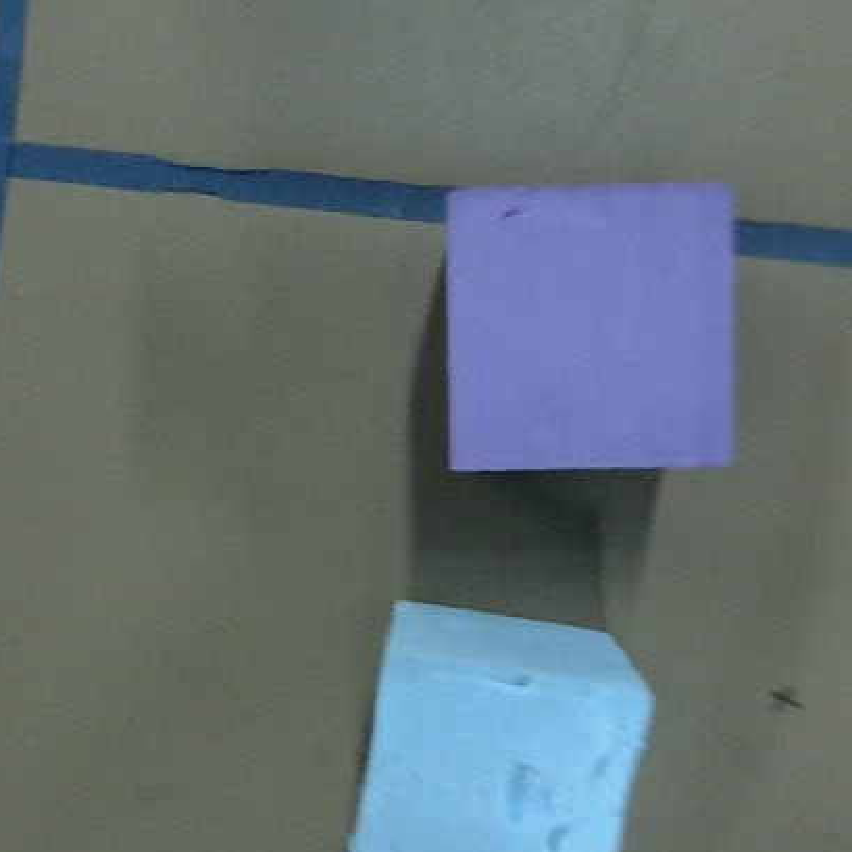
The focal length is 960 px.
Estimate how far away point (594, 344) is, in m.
0.20
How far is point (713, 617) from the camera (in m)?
0.26
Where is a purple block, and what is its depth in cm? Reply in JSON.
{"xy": [586, 292], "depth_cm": 20.3}
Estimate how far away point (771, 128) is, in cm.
26.2
